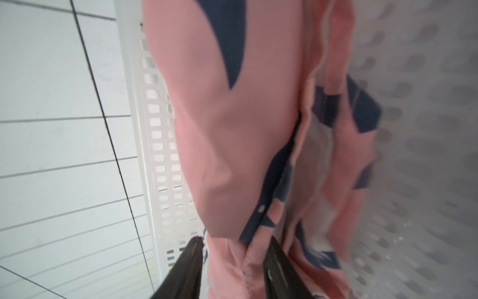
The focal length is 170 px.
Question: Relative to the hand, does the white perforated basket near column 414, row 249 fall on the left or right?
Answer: right

